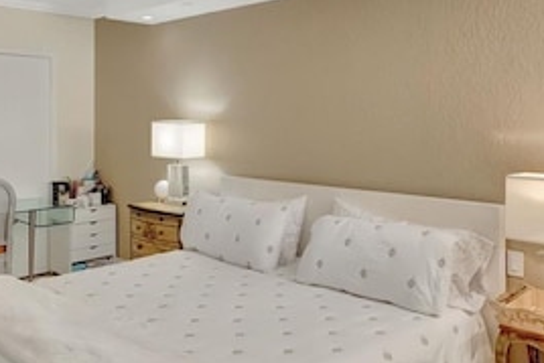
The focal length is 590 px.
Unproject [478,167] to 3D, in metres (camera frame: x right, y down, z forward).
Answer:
(1.07, -0.09, 3.18)

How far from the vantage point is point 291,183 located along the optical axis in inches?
158

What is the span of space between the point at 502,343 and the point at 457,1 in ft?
5.70

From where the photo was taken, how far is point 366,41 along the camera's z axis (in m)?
3.57

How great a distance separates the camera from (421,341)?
8.43 ft

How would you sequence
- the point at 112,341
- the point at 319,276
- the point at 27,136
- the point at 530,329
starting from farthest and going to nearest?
the point at 27,136 → the point at 319,276 → the point at 530,329 → the point at 112,341

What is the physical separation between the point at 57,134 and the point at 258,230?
9.14 feet

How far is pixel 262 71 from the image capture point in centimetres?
418

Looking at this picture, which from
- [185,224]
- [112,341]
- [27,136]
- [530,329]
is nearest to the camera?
[112,341]

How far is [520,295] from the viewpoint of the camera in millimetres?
2979

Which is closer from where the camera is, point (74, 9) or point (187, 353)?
point (187, 353)

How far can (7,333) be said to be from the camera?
7.39 feet

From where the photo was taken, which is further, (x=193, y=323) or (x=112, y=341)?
(x=193, y=323)

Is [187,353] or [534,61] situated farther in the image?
[534,61]

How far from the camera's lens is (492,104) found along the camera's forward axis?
3.10 metres

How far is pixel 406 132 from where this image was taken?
3.43 meters

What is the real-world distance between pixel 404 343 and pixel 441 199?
1011 millimetres

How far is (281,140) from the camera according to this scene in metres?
4.11

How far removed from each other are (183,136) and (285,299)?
75.6 inches

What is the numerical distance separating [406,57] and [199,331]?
193 cm

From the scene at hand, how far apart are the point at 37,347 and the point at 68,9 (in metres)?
3.98

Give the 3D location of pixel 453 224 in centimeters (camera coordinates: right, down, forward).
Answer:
(94, 21, 318)

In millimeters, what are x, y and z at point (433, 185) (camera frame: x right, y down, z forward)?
(883, 11, 3347)
